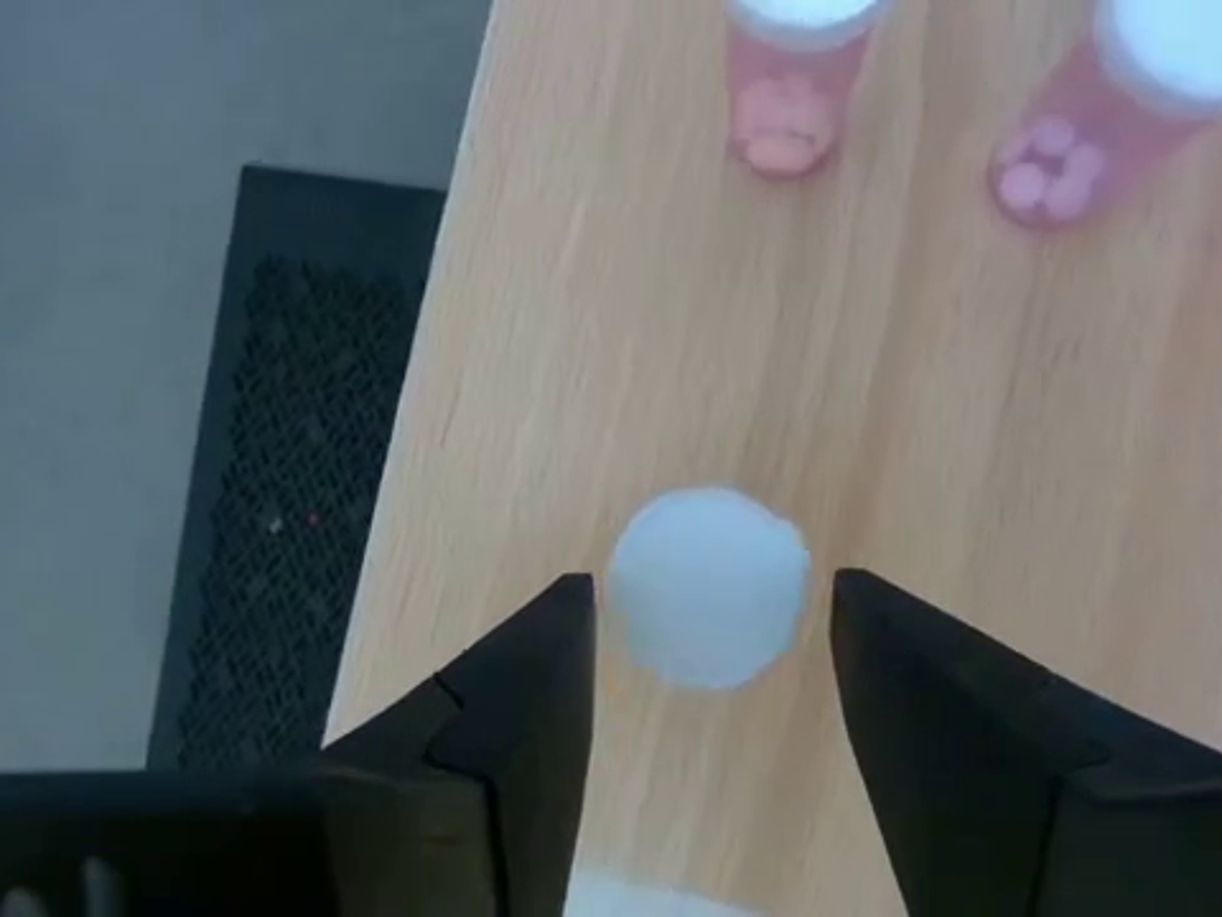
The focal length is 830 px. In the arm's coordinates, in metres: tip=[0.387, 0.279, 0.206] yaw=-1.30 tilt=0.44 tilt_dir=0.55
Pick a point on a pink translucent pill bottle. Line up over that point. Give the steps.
Pink translucent pill bottle: pixel (1179, 62)
Where the gripper would land: (713, 610)
Gap right in the image: about 0.060 m
Gap up in the image: about 0.070 m
Image right, in the arm's axes = (cos(yaw), sin(yaw)) = (cos(-1.30), sin(-1.30)) = (0.267, -0.964)
Image up, in the arm's axes = (-sin(yaw), cos(yaw)) = (0.964, 0.267)
Move = gap right * image right + gap up * image up = 0.060 * (0.267, -0.964) + 0.070 * (0.964, 0.267) = (0.083, -0.039) m
Target = tip + move = (0.387, 0.279) + (0.083, -0.039) = (0.470, 0.240) m
Length of the move = sqrt(0.083^2 + (-0.039)^2) = 0.092 m
Lined up already (within 0.02 m)? 0.092 >= 0.02, so no
